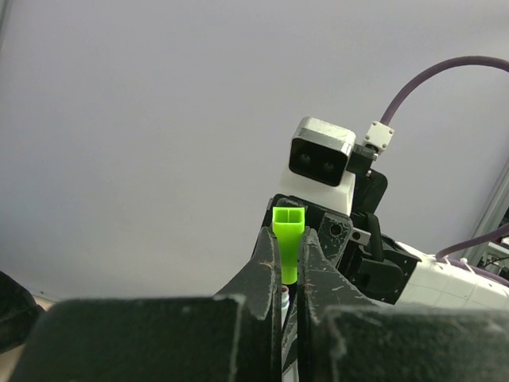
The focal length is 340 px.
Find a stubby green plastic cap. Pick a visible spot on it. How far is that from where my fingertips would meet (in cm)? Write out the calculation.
Where the fingertips would meet: pixel (291, 235), depth: about 14.9 cm
Stubby green plastic cap: pixel (286, 215), depth: about 14.2 cm
Forward = object depth - fingertip depth = 14.2 - 14.9 = -0.7 cm
Right of the fingertips: about -0.2 cm
Down from the fingertips: about -0.9 cm
Total distance = sqrt(forward^2 + right^2 + down^2) = sqrt((-0.7)^2 + (-0.2)^2 + (-0.9)^2) = 1.2 cm
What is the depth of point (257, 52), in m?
0.65
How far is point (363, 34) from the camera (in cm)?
64.9
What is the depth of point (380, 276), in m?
0.34
